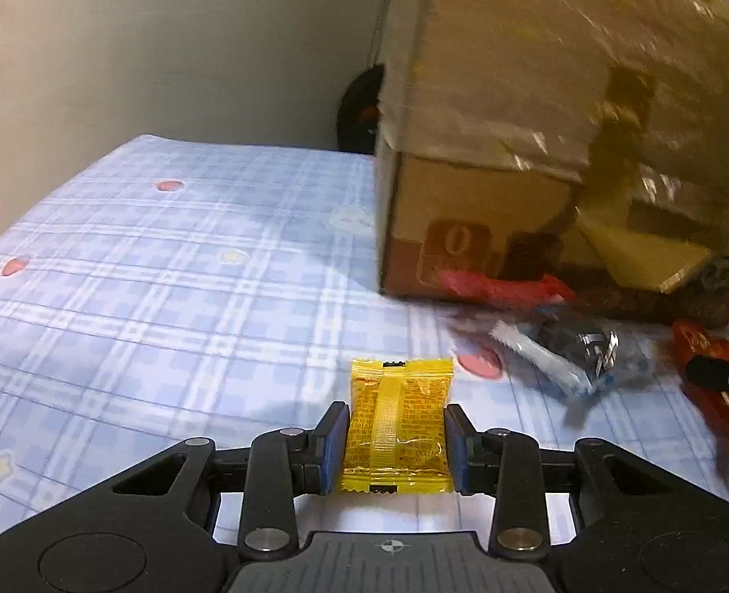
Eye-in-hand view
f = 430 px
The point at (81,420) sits 5.4in from the camera.
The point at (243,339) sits 7.5in from the camera.
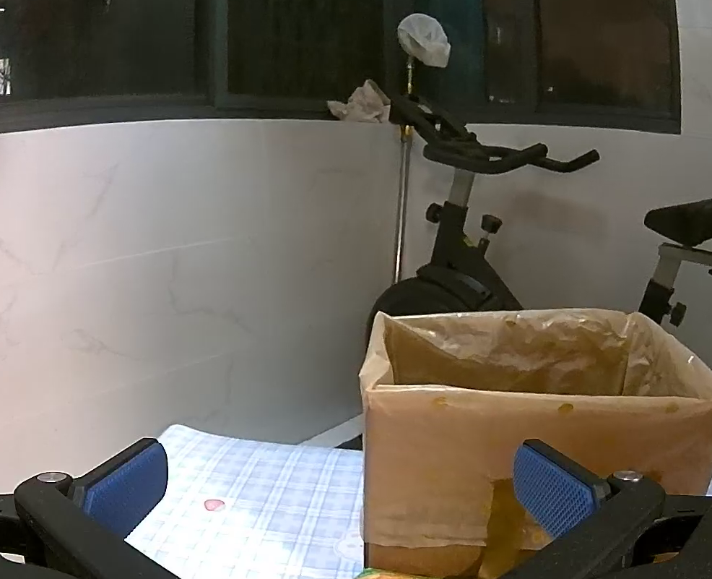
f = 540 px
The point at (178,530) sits 18.8in from the camera.
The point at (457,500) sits 13.4in from the camera.
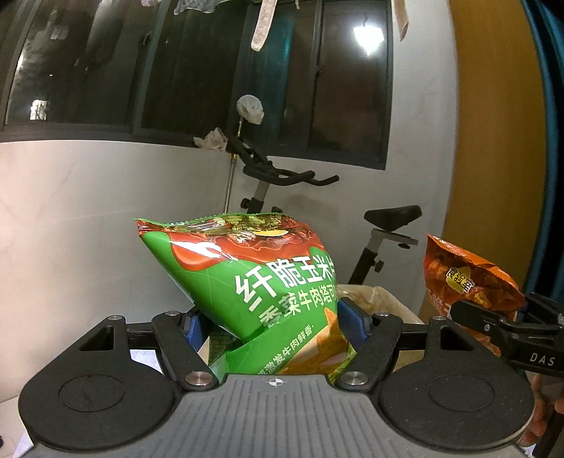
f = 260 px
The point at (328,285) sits 4.9in from the camera.
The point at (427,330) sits 3.3in from the camera.
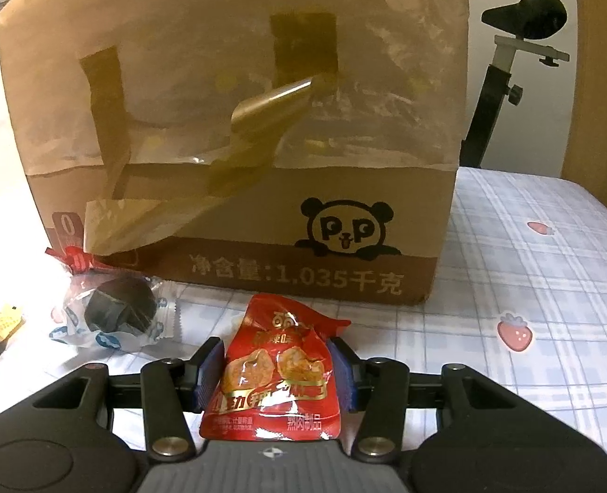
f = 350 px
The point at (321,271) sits 7.2in from the camera.
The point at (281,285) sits 7.6in from the camera.
